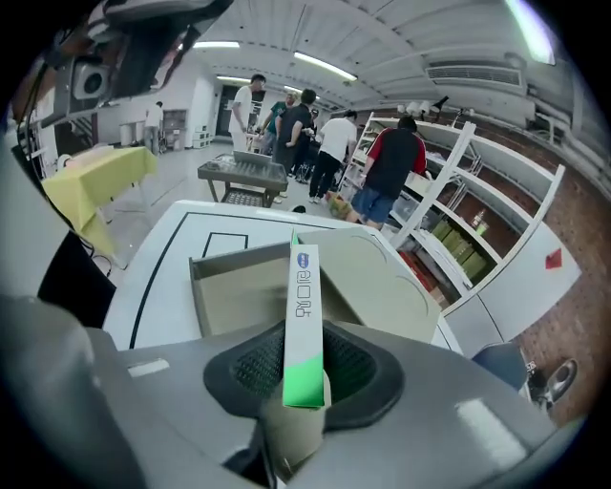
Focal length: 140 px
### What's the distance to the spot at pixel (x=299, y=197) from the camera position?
It's 261.9 cm away.

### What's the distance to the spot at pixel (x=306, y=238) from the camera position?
It's 21.7 cm away.

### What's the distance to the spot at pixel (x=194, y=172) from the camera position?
It's 203.5 cm away.

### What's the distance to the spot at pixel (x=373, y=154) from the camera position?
It's 122.9 cm away.

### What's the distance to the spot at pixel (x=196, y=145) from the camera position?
It's 310.5 cm away.

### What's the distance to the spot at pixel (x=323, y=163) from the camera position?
It's 220.3 cm away.

